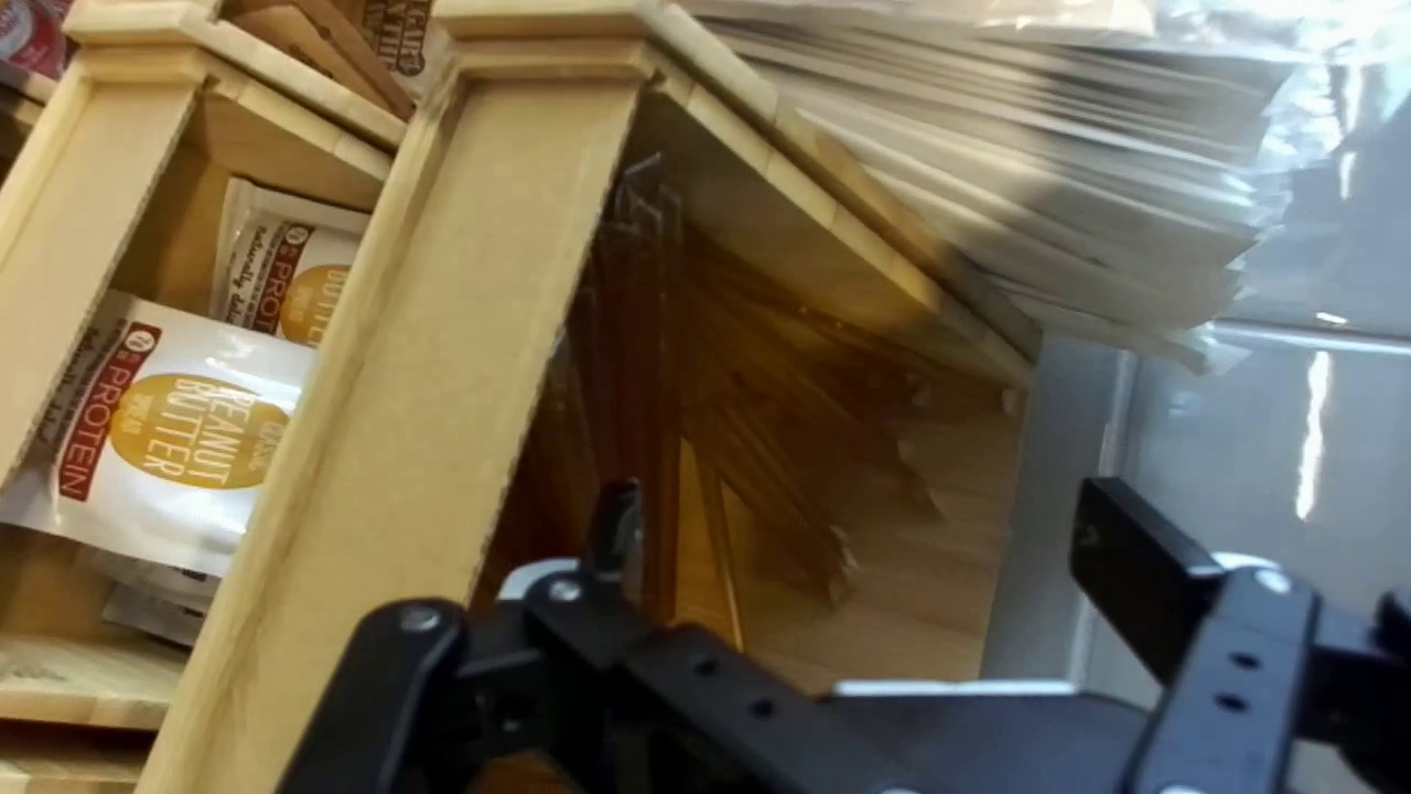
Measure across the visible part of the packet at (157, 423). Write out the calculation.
Real span ≈ 6.8 cm
Edge pixels: (106, 550), (201, 317)
Span in pixels = √((201 - 106)² + (550 - 317)²) = 252 px
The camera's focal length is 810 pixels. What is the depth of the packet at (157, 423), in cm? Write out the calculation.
Depth = focal length · real span / span in pixels = 810 · 6.8 / 252 = 21.9 cm
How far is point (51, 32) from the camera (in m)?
0.273
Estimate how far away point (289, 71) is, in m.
0.213
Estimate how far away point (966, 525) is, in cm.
25.0
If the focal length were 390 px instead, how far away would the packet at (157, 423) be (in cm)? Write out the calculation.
Depth = focal length · real span / span in pixels = 390 · 6.8 / 252 = 10.5 cm
